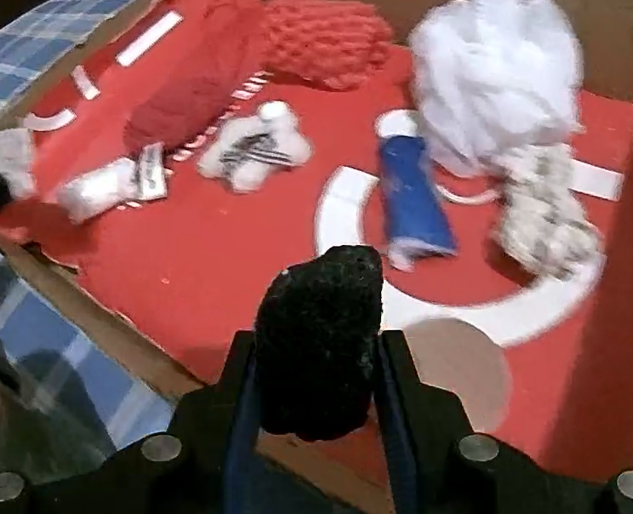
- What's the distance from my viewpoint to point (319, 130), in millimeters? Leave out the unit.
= 296
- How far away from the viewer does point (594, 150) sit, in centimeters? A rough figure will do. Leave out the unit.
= 25
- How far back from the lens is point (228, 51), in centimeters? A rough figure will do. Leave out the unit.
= 36
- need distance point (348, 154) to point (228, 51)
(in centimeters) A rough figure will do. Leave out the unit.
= 15
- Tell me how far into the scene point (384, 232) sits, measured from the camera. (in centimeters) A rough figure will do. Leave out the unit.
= 24
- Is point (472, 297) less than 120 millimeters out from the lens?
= No
